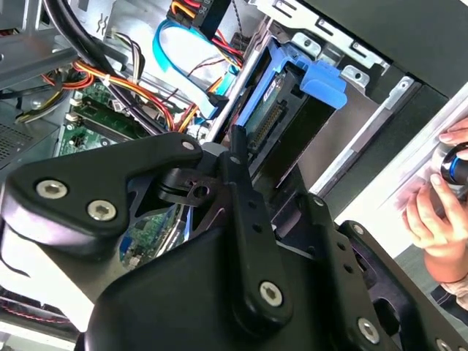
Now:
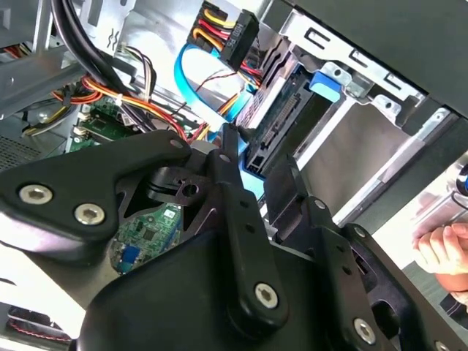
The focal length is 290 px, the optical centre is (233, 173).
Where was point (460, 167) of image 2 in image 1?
[443, 155]
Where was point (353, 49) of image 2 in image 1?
[319, 17]
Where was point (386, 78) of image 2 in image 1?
[351, 46]
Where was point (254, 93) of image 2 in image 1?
[237, 75]
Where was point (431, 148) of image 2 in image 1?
[398, 116]
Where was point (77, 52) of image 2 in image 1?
[66, 33]
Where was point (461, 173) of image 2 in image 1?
[444, 161]
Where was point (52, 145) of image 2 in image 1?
[44, 132]
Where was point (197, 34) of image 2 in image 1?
[176, 8]
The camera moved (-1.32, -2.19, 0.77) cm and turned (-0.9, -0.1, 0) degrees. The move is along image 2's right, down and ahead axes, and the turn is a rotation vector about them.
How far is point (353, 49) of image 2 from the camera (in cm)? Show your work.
Match in image 1: (319, 17)
Lens distortion: small
Without the rotation = (319, 17) rotated by (0.9, 0.1, 0) degrees = (320, 11)
Disparity in y = 11 − 49 = -38 px
Pixels from centre = 11 − 173 = -162 px
Depth = (focal length × move down − pixels from centre × move ahead) / disparity = (290 × (-2.19) − (-162) × 0.77) / (-38) = (-635.1 − (-124.74)) / (-38) = -510.36 / (-38) = 13.4 cm
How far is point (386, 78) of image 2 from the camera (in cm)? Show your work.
Match in image 1: (351, 46)
Lens distortion: small
Without the rotation = (351, 46) rotated by (0.9, 0.1, 0) degrees = (352, 40)
Disparity in y = 40 − 78 = -38 px
Pixels from centre = 40 − 173 = -133 px
Depth = (focal length × move down − pixels from centre × move ahead) / disparity = (290 × (-2.19) − (-133) × 0.77) / (-38) = (-635.1 − (-102.41)) / (-38) = -532.69 / (-38) = 14.0 cm
